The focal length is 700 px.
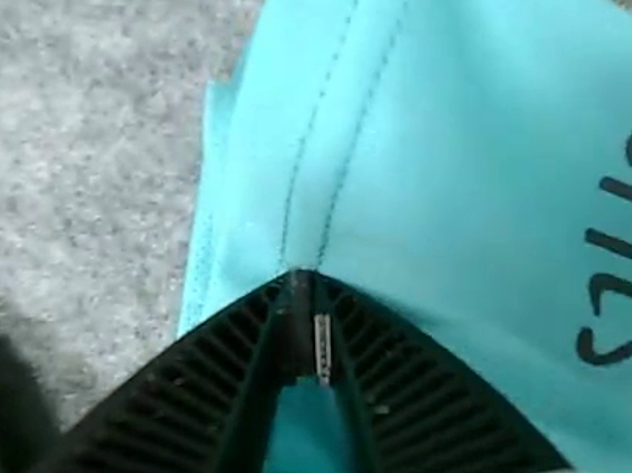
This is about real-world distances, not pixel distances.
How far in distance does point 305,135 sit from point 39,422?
79 mm

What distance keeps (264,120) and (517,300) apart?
0.052m

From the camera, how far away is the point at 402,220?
0.116 meters

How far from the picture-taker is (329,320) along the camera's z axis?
0.113 m

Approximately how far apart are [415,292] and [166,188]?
0.046 meters

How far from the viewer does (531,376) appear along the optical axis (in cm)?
12.3

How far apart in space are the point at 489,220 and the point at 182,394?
5.5 centimetres

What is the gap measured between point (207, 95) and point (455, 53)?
41 mm

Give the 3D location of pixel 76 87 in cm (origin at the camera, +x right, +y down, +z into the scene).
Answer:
(-4.0, -2.5, 11.7)

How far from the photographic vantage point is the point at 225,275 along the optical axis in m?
0.123

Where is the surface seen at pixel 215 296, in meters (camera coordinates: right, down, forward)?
(-0.018, 0.011, 0.126)

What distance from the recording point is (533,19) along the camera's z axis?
0.105m

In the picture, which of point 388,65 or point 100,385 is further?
point 100,385

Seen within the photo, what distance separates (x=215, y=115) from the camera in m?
0.116

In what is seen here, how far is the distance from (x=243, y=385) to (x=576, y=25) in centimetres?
7.3

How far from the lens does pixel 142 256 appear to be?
0.422ft

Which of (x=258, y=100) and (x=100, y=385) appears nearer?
(x=258, y=100)

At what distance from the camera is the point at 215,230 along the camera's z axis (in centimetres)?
12.0

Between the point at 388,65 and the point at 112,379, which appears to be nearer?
the point at 388,65

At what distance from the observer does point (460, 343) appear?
122 mm

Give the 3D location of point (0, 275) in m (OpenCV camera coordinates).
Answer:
(-0.057, 0.007, 0.130)
